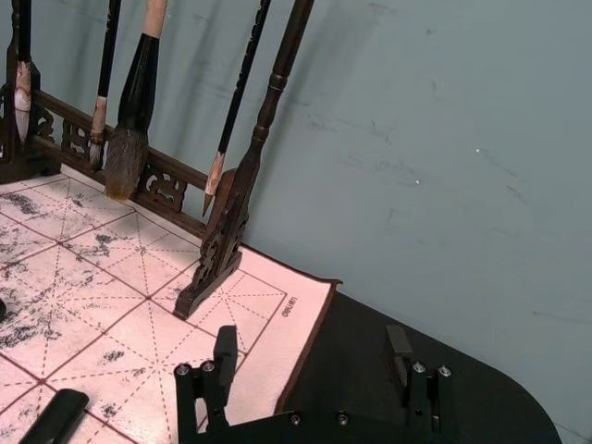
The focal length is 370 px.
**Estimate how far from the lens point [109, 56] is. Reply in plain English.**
It's about 0.295 metres away.

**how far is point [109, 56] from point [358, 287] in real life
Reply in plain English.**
Approximately 0.342 metres.

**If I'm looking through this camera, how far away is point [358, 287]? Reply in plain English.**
Point [358, 287] sits about 0.436 metres away.

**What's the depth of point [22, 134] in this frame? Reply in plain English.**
0.348 metres from the camera.

